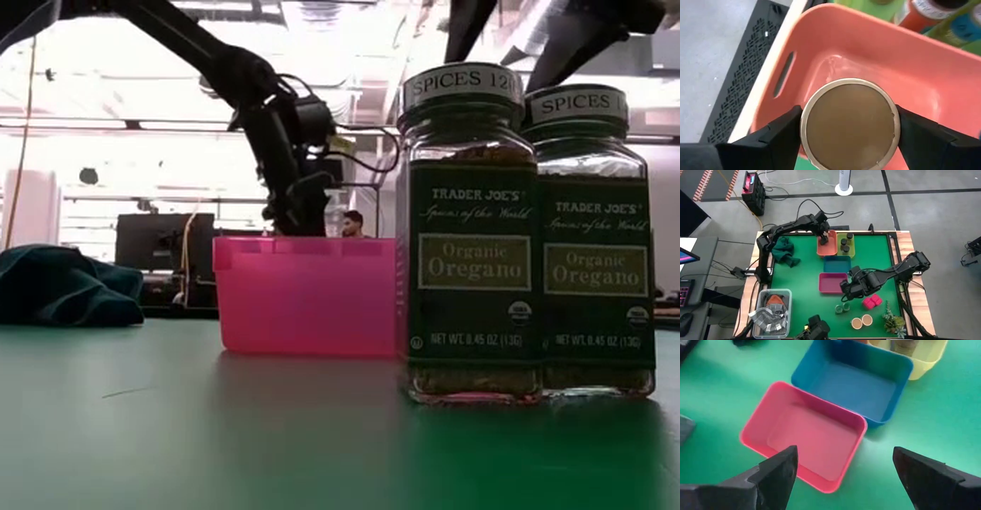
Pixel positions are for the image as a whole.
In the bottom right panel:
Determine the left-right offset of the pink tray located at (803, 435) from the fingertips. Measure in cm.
6.7cm to the left

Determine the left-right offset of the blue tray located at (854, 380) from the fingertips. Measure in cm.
3.9cm to the right

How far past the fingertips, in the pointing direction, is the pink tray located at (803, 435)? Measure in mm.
184mm

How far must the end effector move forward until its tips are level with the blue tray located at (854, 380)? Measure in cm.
24.5cm

